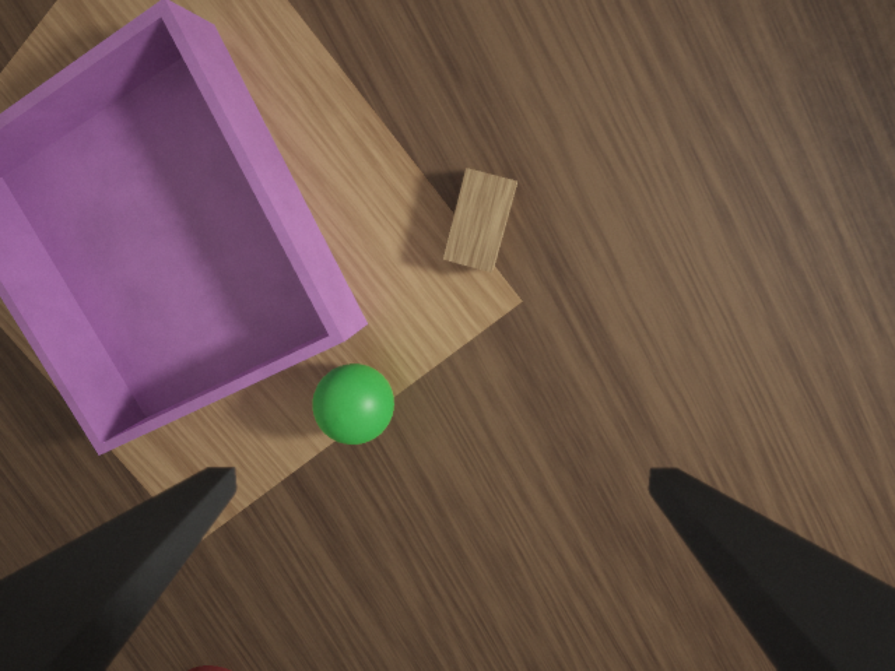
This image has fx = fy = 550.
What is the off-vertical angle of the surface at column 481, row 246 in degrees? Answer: 90°
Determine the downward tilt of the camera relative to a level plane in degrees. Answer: 74°
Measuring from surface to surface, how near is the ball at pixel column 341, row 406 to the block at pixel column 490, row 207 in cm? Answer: 9 cm
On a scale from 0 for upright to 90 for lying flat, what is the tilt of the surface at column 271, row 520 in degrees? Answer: 90°
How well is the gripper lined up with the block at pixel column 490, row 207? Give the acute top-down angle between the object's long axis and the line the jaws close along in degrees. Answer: 76°
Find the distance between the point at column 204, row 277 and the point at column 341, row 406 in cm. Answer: 14 cm
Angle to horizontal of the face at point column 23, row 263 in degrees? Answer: 90°
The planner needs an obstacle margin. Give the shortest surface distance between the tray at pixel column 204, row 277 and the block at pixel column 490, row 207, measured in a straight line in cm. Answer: 7 cm
